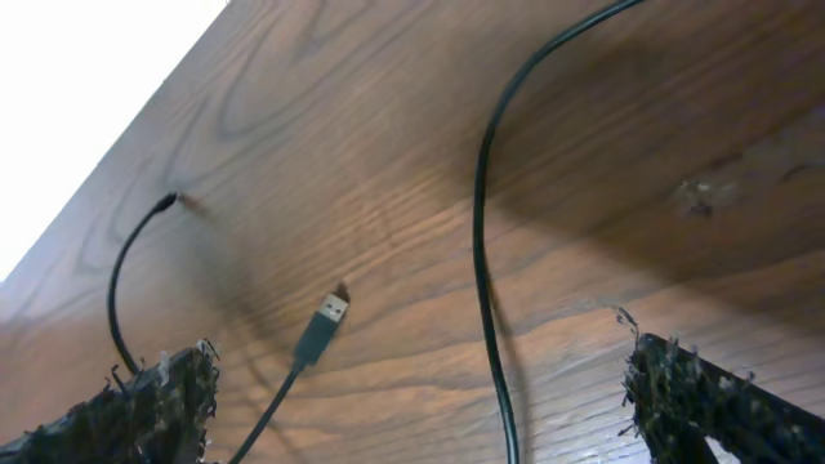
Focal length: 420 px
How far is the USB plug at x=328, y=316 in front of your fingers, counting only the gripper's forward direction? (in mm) 131 mm
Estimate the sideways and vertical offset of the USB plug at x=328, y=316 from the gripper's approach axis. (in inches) left: 1.9 in / down: 3.1 in
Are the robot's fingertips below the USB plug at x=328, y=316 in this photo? yes
